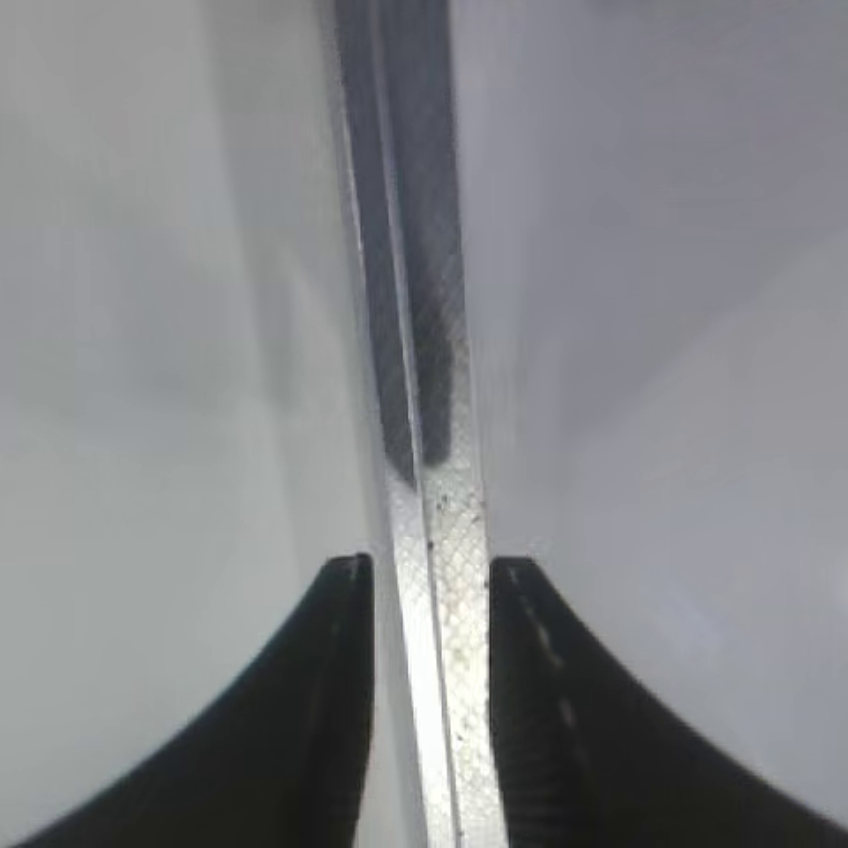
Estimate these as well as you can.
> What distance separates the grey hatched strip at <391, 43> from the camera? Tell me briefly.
Roughly 12.6 centimeters.
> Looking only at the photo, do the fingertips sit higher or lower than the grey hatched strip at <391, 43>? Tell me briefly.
In the photo, the fingertips appear lower than the grey hatched strip at <391, 43>.
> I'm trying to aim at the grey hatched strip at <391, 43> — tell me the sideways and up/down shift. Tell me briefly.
Just 0.6 centimeters left and 7.5 centimeters up.
